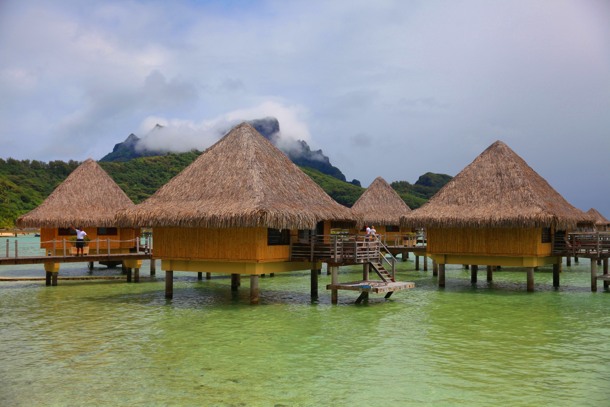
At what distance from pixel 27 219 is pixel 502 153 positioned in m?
23.8

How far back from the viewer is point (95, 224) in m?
28.1

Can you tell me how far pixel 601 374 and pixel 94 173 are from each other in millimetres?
27578

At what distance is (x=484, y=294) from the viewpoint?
2322 cm

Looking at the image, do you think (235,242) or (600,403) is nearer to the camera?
(600,403)

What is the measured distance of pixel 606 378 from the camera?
34.1 ft

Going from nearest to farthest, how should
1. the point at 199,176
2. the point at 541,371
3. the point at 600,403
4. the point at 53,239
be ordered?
the point at 600,403 < the point at 541,371 < the point at 199,176 < the point at 53,239

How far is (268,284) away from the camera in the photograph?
27.9 metres

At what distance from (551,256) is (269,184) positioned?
13453mm

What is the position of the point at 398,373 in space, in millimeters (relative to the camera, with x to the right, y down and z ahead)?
(1900, 3427, 10828)

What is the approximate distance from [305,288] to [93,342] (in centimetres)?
1315

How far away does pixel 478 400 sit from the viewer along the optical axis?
9.16m

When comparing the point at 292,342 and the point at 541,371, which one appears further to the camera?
the point at 292,342

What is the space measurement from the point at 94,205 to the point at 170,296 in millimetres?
10618

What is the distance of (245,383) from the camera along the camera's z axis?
10046 mm

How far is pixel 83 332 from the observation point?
14.7 m

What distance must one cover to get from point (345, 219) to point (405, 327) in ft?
22.4

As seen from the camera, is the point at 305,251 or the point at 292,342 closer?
the point at 292,342

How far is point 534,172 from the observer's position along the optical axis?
2716 cm

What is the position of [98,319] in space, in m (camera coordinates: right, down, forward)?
(-6.38, 3.60, 16.56)

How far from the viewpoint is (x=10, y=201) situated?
76.2m

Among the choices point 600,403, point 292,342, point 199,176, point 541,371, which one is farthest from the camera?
point 199,176

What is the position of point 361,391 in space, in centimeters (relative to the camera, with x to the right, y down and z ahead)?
(102, 338, 965)
